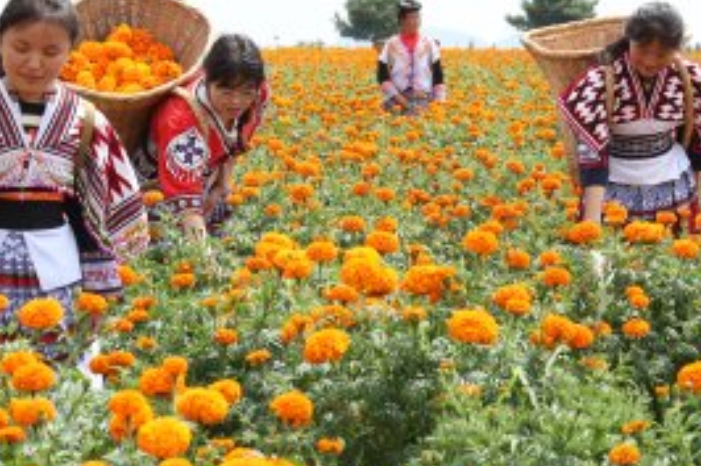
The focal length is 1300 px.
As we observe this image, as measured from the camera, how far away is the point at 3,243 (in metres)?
4.11

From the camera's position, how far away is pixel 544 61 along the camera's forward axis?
22.3 ft

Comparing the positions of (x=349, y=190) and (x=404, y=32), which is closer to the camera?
(x=349, y=190)

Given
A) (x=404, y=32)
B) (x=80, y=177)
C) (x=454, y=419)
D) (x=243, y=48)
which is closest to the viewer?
(x=454, y=419)

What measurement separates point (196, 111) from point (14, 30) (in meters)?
1.47

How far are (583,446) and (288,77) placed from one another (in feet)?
44.6

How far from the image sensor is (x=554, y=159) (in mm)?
8727

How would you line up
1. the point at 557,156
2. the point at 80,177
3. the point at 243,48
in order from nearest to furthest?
the point at 80,177 → the point at 243,48 → the point at 557,156

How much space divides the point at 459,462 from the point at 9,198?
5.71 ft

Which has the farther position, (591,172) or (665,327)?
(591,172)

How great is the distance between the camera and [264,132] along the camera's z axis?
32.1 ft

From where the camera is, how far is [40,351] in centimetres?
408

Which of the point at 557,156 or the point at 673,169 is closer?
the point at 673,169

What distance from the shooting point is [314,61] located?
2132 centimetres

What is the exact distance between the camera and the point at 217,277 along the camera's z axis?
14.9 ft

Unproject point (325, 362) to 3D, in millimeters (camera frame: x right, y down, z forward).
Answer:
(-62, 337, 3467)

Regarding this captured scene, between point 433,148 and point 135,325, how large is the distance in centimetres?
471

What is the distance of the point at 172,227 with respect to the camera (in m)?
4.90

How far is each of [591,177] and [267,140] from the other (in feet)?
8.33

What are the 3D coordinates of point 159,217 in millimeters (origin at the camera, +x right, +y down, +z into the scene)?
(-782, -70, 5479)

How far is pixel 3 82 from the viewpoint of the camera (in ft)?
13.2

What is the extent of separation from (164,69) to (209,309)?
211 cm

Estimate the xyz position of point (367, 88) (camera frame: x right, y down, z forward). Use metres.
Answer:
(0.20, -1.65, 14.77)
